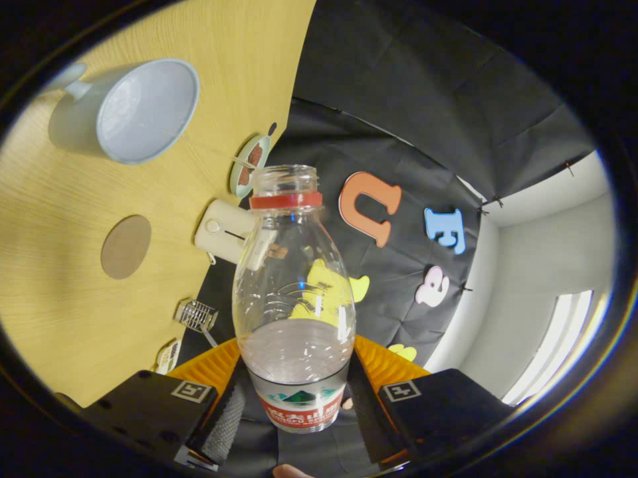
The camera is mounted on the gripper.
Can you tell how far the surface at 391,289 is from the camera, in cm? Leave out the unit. 97.7
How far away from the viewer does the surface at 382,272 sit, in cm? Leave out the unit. 96.4
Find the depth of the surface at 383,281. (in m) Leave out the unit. 0.963
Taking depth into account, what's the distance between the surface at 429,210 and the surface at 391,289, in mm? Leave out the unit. 545
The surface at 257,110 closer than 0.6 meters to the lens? yes
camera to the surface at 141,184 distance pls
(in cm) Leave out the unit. 19.8
